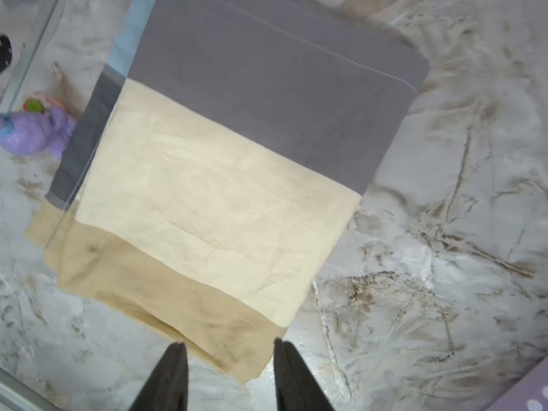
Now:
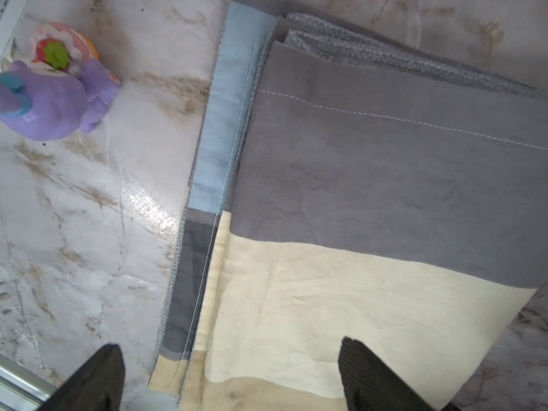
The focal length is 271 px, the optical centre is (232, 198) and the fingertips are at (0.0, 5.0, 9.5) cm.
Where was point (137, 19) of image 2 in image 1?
[87, 83]
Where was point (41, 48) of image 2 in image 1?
[25, 103]
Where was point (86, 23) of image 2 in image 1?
[57, 93]
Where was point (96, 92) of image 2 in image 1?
[60, 125]
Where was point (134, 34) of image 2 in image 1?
[86, 92]
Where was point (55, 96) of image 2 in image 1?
[28, 122]
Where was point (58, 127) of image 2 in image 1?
[31, 142]
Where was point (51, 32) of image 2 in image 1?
[31, 95]
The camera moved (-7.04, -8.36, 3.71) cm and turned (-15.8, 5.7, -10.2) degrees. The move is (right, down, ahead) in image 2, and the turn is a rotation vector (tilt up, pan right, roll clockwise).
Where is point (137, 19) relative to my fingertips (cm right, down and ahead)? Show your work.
In image 1: (87, 83)
Lens distortion: small
Without the rotation = (87, 83) rotated by (15.8, -5.7, 10.2) degrees = (53, -68)
Shift in y = -68 - 19 = -87 px
Pixels from centre = -68 - 198 = -266 px
Depth = (focal length × move down - pixels from centre × move ahead) / shift = (271 × (-8.36) - (-266) × 3.71) / (-87) = (-2265.56 - (-986.86)) / (-87) = -1278.7 / (-87) = 14.7 cm
Right of the camera ≈ -5.2 cm
Down from the camera ≈ -9.1 cm
Offset = (right, down, depth) - fingertips = (-5.2, -9.1, 14.7) - (0.0, 5.0, 9.5) = (-5.2, -14.1, 5.2) cm
Would the fingertips close on that exact spot? no
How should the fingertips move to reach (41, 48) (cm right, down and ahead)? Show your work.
In image 1: (25, 103)
Lens distortion: small
Without the rotation = (25, 103) rotated by (15.8, -5.7, 10.2) degrees = (-33, -59)
Shift in y = -59 - 48 = -107 px
Pixels from centre = -59 - 198 = -257 px
Depth = (focal length × move down - pixels from centre × move ahead) / shift = (271 × (-8.36) - (-257) × 3.71) / (-107) = (-2265.56 - (-953.47)) / (-107) = -1312.09 / (-107) = 12.3 cm
Right of the camera ≈ -8.7 cm
Down from the camera ≈ -6.4 cm
Offset = (right, down, depth) - fingertips = (-8.7, -6.4, 12.3) - (0.0, 5.0, 9.5) = (-8.7, -11.4, 2.8) cm
Would the fingertips close on that exact spot? no
